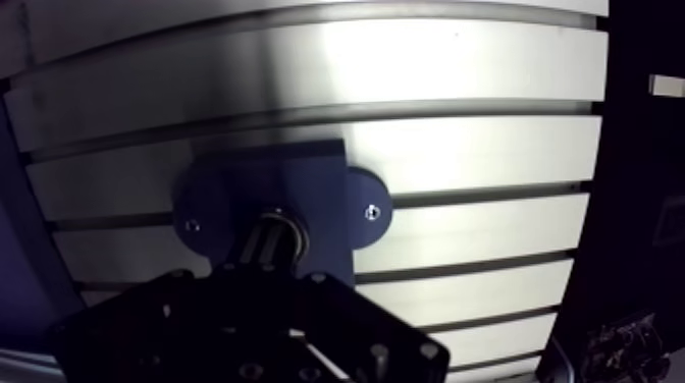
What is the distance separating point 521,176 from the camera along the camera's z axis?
0.668ft

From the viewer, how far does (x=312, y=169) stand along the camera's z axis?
6.83 inches

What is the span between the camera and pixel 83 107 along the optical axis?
178mm

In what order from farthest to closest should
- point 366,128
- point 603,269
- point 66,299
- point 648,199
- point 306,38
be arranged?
point 603,269, point 648,199, point 66,299, point 366,128, point 306,38

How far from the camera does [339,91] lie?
181 millimetres

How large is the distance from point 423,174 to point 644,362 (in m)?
2.091

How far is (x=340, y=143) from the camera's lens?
0.608 ft

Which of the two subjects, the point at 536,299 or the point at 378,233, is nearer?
the point at 378,233

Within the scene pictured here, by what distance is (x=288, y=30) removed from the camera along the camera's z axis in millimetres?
168

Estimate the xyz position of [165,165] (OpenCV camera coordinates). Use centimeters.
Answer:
(-9.3, -2.0, 19.6)

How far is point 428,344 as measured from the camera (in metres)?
0.095

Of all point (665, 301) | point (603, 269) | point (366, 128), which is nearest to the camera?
point (366, 128)

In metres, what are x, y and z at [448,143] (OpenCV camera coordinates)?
(0.056, -0.030, 0.195)

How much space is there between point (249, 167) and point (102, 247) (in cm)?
13.0

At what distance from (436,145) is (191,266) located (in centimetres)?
15.8

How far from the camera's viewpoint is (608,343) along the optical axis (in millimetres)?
1514

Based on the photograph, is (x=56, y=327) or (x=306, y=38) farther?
(x=306, y=38)

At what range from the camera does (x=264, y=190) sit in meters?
0.177

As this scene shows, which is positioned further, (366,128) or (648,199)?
(648,199)

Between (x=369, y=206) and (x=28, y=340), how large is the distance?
1.001 feet

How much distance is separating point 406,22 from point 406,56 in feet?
0.054

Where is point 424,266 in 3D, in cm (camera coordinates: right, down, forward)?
(5.1, 3.8, 22.8)

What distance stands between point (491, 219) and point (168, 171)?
0.184m
